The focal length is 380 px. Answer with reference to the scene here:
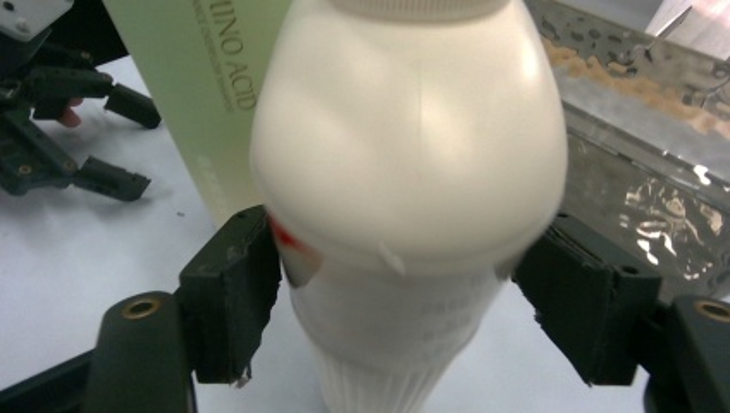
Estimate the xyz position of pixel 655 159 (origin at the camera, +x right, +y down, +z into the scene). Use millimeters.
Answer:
(237, -38, 303)

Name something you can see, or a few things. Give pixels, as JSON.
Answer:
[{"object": "cream pump bottle", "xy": [410, 172]}]

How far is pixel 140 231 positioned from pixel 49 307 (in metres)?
0.065

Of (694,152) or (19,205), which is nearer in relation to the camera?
(19,205)

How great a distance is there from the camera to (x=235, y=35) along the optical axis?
14.0 centimetres

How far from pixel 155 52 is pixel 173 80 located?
1.2 cm

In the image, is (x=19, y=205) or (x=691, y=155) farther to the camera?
(x=691, y=155)

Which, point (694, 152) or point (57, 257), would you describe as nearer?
point (57, 257)

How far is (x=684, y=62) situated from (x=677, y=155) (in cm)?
7.5

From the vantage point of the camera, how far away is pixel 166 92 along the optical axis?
16.1 cm

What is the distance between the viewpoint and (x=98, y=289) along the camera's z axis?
0.229 metres

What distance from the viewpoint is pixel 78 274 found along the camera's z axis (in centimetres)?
23.5

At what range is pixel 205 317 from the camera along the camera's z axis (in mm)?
68

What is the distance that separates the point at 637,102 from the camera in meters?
0.306

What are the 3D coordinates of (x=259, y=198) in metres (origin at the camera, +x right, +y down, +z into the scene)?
(-0.059, -0.004, 0.209)

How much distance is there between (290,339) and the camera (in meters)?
0.211

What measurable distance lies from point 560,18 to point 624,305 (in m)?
0.333

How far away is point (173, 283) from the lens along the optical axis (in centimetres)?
23.2
